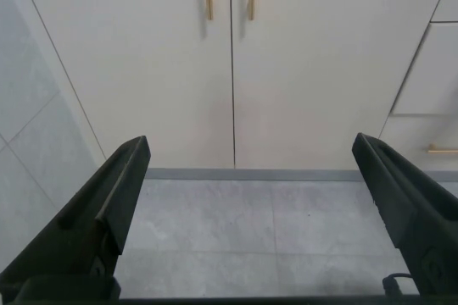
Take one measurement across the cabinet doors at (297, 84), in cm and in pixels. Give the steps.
Actual size: about 41.3 cm
Edge pixels: (234, 84), (400, 84)
Apparent size = 400 - 234 = 166 px
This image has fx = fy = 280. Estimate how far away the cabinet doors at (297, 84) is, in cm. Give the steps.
Distance = focal length * actual size / apparent size = 280 * 41.3 / 166 = 69.7 cm
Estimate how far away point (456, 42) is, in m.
0.596
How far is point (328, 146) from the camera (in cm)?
82.4
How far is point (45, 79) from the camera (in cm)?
67.3
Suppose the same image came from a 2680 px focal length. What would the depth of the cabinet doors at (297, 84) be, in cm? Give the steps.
Distance = focal length * actual size / apparent size = 2680 * 41.3 / 166 = 666.8 cm
